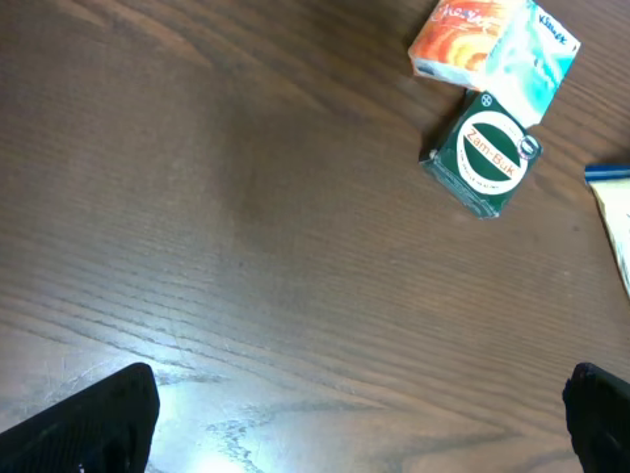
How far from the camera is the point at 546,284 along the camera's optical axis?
31.1cm

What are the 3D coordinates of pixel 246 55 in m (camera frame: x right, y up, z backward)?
(-0.043, 0.113, -0.272)

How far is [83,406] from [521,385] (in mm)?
315

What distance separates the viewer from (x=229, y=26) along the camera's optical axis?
0.887ft

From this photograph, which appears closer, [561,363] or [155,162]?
[155,162]

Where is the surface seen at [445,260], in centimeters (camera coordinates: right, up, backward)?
(9.3, -1.7, -29.6)

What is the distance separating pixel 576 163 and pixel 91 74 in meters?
0.341

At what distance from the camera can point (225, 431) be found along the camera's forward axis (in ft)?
0.888

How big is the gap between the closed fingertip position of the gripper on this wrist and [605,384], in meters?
0.051

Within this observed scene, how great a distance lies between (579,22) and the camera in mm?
316

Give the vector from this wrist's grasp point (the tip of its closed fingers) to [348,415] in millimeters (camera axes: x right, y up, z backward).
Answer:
(14, -87, -190)

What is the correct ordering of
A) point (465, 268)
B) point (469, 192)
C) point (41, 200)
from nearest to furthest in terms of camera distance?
1. point (41, 200)
2. point (469, 192)
3. point (465, 268)

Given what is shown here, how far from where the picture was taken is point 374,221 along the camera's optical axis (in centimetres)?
28.7

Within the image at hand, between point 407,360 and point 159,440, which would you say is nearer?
point 159,440

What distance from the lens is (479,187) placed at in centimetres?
27.6

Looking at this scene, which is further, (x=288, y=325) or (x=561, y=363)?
(x=561, y=363)

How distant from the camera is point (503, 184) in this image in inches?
10.94

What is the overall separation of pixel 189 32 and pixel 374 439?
11.35 inches

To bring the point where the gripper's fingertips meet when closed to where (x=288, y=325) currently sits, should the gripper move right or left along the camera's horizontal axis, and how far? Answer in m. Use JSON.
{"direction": "left", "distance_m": 0.025}

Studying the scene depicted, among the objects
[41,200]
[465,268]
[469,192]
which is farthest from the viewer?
[465,268]

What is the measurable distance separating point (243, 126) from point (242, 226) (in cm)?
6.2

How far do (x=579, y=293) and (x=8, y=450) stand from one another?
0.357 meters

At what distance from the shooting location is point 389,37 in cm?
28.8

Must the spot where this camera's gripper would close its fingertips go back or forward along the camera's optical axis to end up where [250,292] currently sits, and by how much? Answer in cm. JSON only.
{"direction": "forward", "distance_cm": 17.8}

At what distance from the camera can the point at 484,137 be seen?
0.274m

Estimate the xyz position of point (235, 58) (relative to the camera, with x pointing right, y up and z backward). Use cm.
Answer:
(-4.9, 11.1, -27.1)

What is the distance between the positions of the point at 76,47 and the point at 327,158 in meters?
0.157
